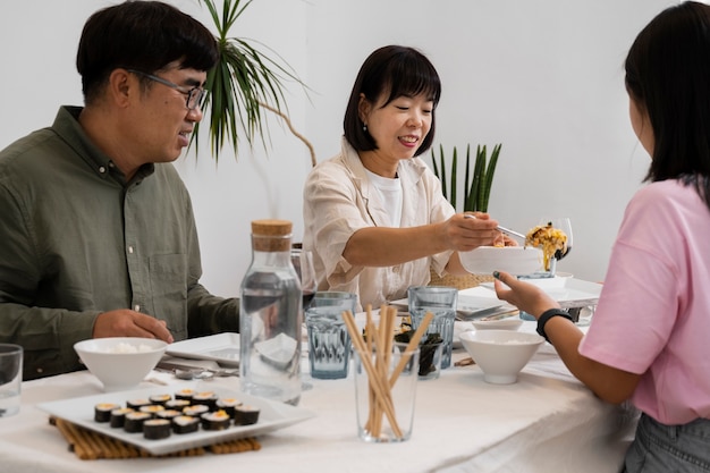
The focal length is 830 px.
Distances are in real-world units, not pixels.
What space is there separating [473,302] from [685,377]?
0.86 m

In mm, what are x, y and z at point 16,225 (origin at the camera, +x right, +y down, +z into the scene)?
(-737, -25, 1806)

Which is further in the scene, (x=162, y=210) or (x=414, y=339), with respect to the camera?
(x=162, y=210)

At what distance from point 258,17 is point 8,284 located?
10.5 feet

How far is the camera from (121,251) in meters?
2.00

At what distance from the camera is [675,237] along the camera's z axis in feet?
4.37

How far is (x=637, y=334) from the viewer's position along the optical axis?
1.34 m

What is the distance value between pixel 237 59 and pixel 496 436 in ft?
10.8

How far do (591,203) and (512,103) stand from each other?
762 mm

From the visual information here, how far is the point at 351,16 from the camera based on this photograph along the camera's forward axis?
5.34 metres

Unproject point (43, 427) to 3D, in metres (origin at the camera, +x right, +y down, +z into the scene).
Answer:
(-0.44, 0.27, 1.17)

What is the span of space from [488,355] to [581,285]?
0.83 metres

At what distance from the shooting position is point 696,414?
135cm

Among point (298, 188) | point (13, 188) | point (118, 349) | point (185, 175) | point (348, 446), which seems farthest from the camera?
point (298, 188)

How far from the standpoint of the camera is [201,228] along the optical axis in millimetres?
4422

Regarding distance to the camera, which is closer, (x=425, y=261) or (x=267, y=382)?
(x=267, y=382)

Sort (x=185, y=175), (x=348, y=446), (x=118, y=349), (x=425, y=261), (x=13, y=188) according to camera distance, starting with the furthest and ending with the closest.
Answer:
(x=185, y=175), (x=425, y=261), (x=13, y=188), (x=118, y=349), (x=348, y=446)

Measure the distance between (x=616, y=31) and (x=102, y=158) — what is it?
3.46 m

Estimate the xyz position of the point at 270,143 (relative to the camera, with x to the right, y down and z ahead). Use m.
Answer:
(-0.50, -0.55, 4.91)

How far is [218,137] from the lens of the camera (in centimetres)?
431

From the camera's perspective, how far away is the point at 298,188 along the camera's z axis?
5188mm

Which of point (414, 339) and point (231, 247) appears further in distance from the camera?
point (231, 247)

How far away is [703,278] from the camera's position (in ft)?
4.35
